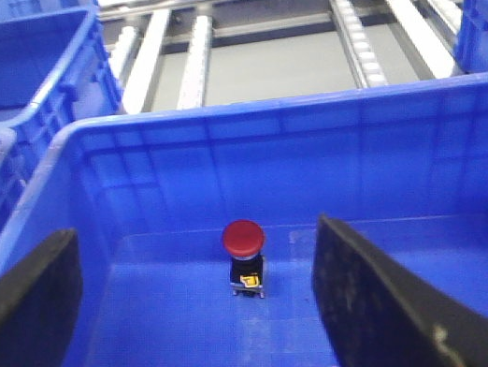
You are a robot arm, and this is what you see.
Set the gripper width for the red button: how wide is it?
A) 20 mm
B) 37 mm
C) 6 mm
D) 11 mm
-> B)
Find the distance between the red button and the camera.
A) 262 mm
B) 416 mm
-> B)
